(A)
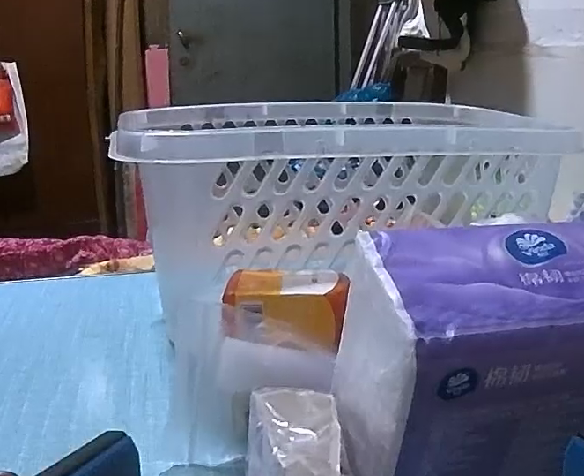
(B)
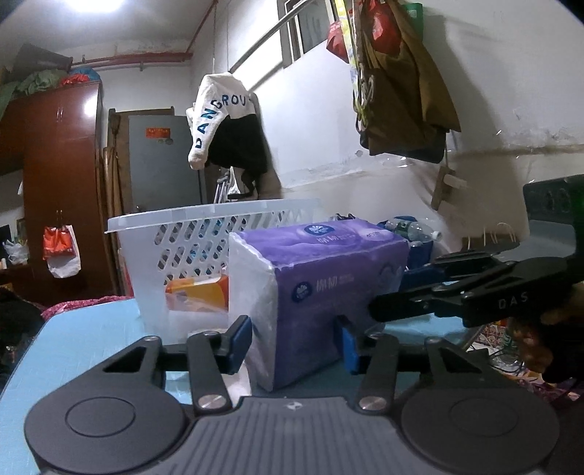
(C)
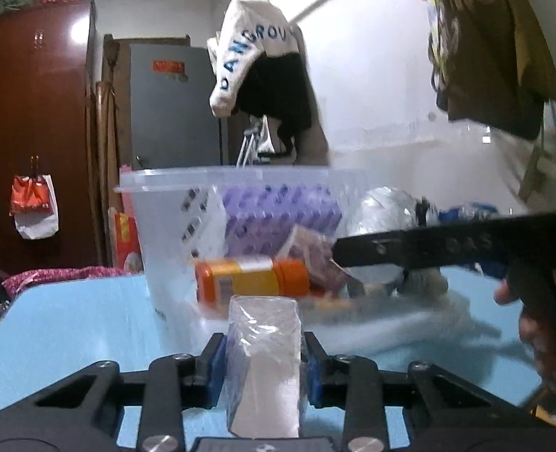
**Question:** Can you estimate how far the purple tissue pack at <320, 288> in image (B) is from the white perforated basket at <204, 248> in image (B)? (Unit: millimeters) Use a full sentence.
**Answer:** From the white perforated basket at <204, 248> in image (B) to the purple tissue pack at <320, 288> in image (B) it is 182 millimetres.

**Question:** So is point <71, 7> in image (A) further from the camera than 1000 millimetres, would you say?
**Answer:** yes

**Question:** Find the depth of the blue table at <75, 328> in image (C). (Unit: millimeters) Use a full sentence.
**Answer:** The distance from the camera to the blue table at <75, 328> in image (C) is 262 millimetres.

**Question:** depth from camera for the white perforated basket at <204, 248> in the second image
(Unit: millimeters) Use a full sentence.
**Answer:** The camera is separated from the white perforated basket at <204, 248> in the second image by 290 millimetres.

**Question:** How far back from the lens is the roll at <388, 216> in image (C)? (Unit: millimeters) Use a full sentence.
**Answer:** The depth at the roll at <388, 216> in image (C) is 231 millimetres.

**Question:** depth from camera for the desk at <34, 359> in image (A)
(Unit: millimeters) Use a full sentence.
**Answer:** In camera coordinates, the desk at <34, 359> in image (A) has a depth of 371 millimetres.

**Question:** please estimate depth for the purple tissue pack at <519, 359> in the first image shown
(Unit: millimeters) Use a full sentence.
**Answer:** From the look of it, the purple tissue pack at <519, 359> in the first image shown is 188 millimetres from the camera.

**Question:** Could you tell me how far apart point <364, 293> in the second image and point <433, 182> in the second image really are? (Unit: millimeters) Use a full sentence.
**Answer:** Point <364, 293> in the second image and point <433, 182> in the second image sit about 757 millimetres from each other.

